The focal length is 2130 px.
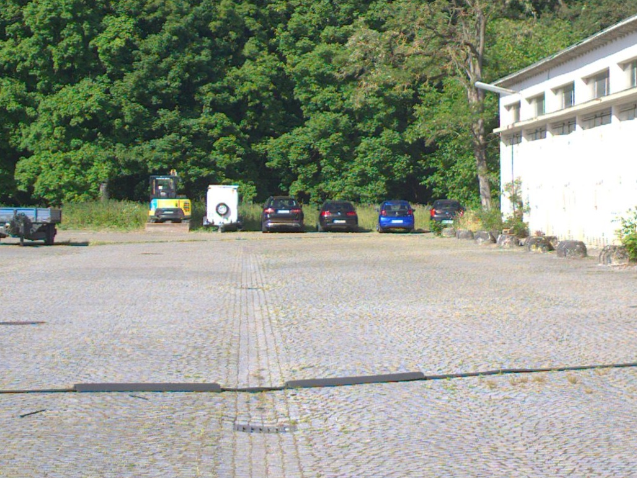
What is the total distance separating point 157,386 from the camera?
1739 centimetres

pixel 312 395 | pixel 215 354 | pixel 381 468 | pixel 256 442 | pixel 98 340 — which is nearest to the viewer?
pixel 381 468

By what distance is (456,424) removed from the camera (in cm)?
1459

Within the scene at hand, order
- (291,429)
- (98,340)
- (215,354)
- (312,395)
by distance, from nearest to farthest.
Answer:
(291,429), (312,395), (215,354), (98,340)

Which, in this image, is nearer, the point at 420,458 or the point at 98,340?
the point at 420,458

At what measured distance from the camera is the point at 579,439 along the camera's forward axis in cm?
1332

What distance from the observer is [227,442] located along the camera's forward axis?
45.4ft

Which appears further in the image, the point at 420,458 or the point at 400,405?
the point at 400,405

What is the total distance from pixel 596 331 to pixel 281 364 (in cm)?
396

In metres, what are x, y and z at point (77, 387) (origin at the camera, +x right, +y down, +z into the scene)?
(-2.00, 1.22, 17.60)

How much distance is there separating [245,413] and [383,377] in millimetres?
2309

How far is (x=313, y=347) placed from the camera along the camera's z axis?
72.4ft

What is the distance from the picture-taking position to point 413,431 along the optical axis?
47.0 feet

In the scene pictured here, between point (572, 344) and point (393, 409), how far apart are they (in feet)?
17.7

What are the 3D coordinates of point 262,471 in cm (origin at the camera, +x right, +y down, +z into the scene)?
(-33, 136, 1255)

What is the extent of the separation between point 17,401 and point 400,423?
3.22 metres

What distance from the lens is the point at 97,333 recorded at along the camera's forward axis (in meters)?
24.0

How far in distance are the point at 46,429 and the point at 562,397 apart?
3.99 meters

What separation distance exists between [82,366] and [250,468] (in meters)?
7.07

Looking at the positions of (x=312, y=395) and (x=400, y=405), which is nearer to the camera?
(x=400, y=405)

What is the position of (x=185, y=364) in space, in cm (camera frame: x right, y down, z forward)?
(-123, 115, 1961)

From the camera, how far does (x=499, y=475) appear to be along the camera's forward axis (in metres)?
11.9

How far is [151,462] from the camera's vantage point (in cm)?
1266
